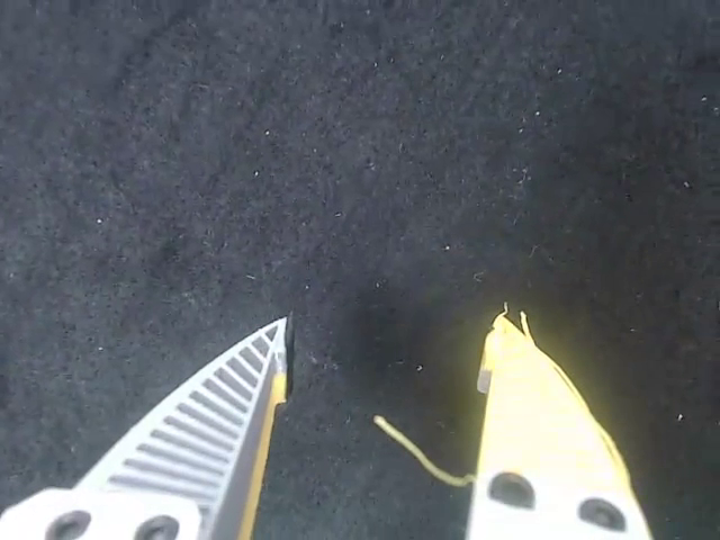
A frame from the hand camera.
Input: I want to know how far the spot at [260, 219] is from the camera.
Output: It's 6.1 inches away.
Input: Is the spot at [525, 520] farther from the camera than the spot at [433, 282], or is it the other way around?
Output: The spot at [433, 282] is deeper.
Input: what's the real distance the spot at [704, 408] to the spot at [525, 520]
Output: Looks like 5.1 inches.
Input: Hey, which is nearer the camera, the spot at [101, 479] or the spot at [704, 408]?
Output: The spot at [101, 479] is closest.
